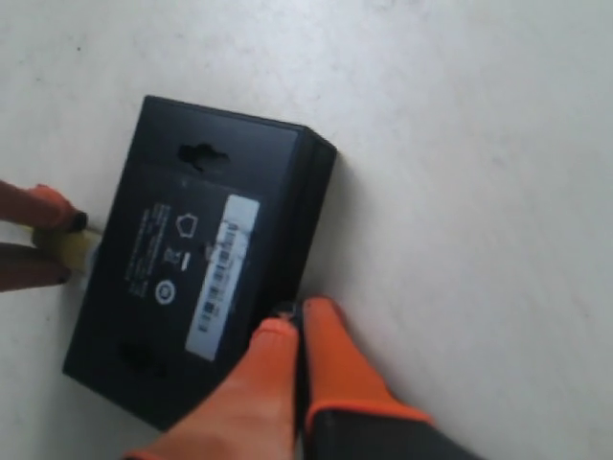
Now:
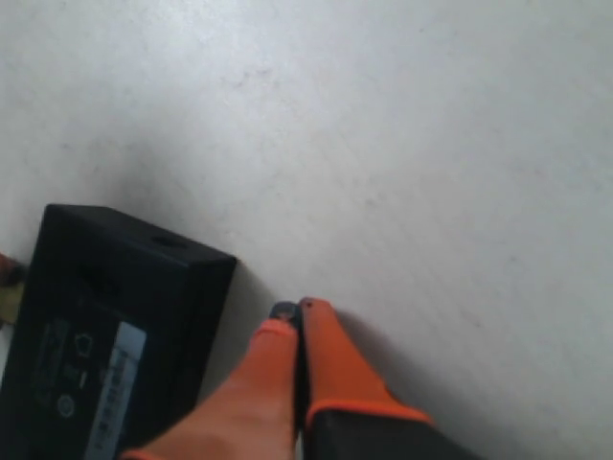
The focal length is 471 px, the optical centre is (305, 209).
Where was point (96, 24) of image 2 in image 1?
out of view
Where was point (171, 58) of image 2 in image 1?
out of view
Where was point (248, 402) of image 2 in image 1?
on the gripper
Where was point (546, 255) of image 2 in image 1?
out of view
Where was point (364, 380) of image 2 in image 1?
on the gripper
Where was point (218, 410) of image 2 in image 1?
on the gripper
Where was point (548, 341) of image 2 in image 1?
out of view
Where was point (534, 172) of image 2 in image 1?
out of view
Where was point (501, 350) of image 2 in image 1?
out of view
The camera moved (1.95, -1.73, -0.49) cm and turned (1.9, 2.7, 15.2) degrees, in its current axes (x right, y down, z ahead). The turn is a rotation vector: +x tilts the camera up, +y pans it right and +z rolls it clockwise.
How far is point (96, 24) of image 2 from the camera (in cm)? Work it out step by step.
Match in image 1: out of view, so can't triangulate
Depth ≈ 15.8 cm
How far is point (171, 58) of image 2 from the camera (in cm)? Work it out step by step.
Match in image 1: out of view, so can't triangulate
Depth ≈ 14.5 cm
